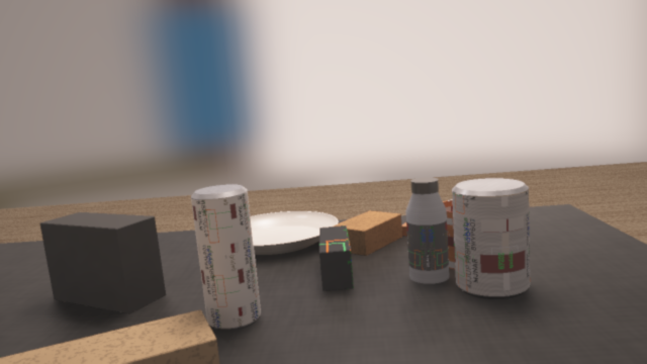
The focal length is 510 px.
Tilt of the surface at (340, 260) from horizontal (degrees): 90
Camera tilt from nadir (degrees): 80
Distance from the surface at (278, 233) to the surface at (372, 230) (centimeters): 18.1
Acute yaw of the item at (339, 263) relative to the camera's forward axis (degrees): 1
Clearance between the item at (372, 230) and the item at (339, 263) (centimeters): 1.7
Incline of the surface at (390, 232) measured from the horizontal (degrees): 90
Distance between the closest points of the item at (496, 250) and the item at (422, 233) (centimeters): 1.3
